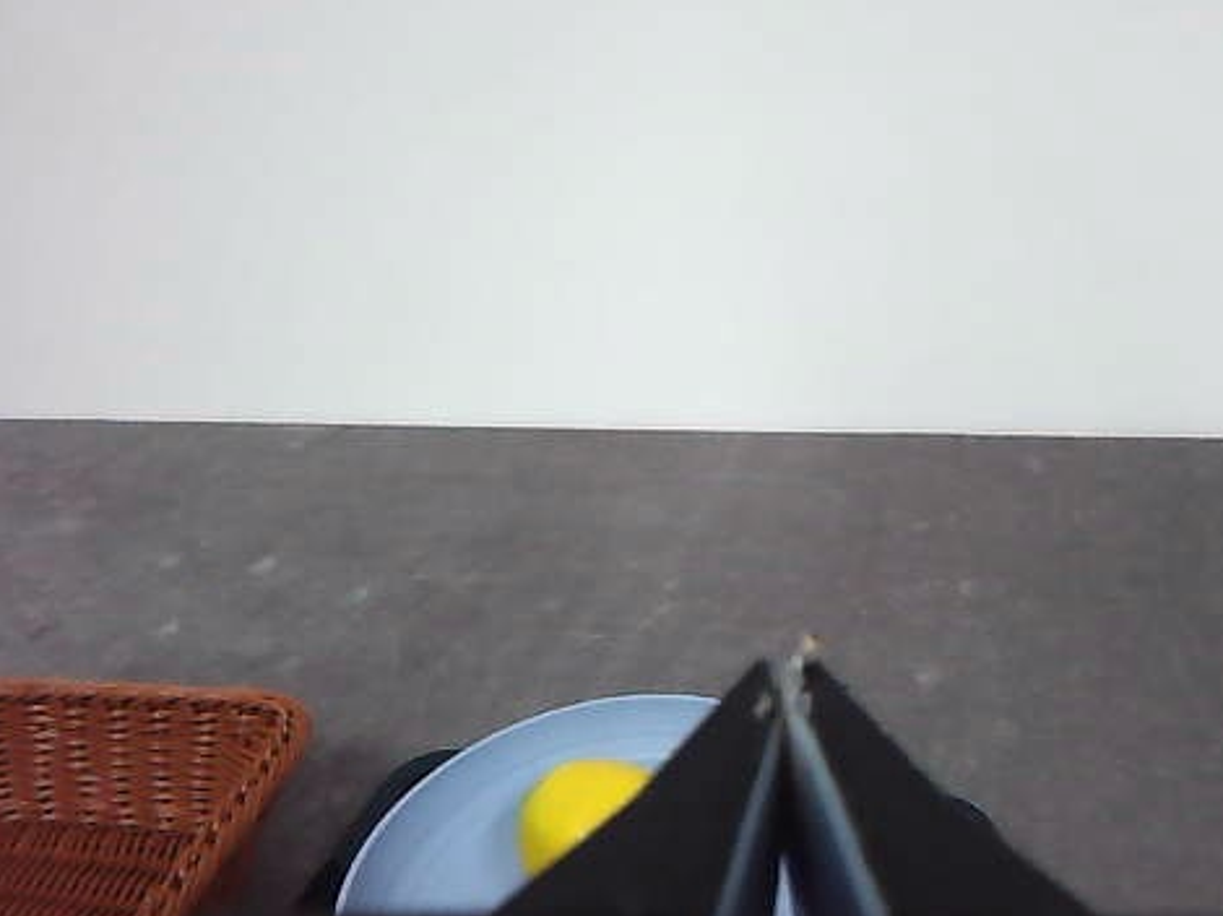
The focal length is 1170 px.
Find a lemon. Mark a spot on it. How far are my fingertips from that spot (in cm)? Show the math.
Where the fingertips would meet: at (792, 746), depth ≈ 12.3 cm
Lemon: at (581, 794), depth ≈ 42.5 cm
Ahead = object depth - fingertip depth = 42.5 - 12.3 = 30.2 cm
Right of the fingertips ≈ -7.4 cm
Down from the fingertips ≈ 9.0 cm
Straight-line distance = √(ahead² + right² + down²) = √(30.2² + (-7.4)² + 9.0²) = 32.4 cm
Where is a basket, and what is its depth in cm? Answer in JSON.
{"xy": [94, 805], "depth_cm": 50.4}
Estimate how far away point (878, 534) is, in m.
0.699
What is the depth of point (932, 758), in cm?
52.4
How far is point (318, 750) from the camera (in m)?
0.553
